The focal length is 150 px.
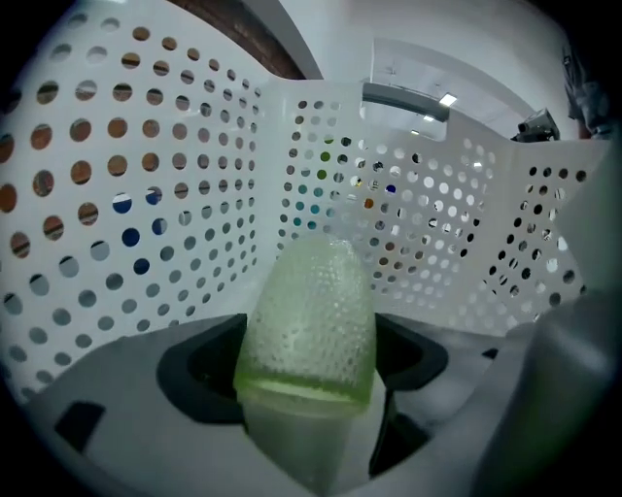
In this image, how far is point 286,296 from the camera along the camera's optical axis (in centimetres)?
8.6

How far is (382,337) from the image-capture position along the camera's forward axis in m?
0.08

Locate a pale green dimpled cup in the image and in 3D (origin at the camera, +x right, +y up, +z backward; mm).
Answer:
(305, 319), at (-2, -41, -76)

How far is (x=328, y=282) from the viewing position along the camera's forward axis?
92 millimetres

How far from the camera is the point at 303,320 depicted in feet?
0.25

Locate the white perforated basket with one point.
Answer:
[146,193]

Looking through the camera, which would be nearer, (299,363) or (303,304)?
(299,363)

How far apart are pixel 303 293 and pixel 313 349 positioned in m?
0.03

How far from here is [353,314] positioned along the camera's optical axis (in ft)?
0.27

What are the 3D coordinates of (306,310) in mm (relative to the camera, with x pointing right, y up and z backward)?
(-2, -37, -80)

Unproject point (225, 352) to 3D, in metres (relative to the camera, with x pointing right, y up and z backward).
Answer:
(-0.049, -0.063, -0.068)

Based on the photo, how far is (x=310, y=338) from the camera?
6.8cm

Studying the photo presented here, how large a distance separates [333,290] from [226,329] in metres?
0.07

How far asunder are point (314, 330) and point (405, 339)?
1.96 inches

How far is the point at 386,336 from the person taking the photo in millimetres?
77

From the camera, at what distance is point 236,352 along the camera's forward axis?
7.7 centimetres
